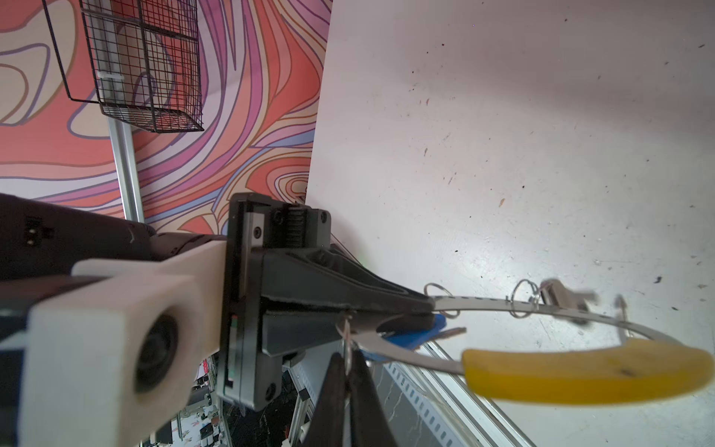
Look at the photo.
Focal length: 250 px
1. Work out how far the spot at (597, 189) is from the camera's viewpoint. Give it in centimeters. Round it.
About 22 centimeters.
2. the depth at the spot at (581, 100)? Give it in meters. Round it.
It's about 0.23 meters away.
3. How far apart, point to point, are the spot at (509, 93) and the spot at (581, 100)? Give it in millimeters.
Best guess: 64 millimeters.
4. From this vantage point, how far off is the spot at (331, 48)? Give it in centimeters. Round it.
It's 53 centimeters away.
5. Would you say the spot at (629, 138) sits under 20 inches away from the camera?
yes
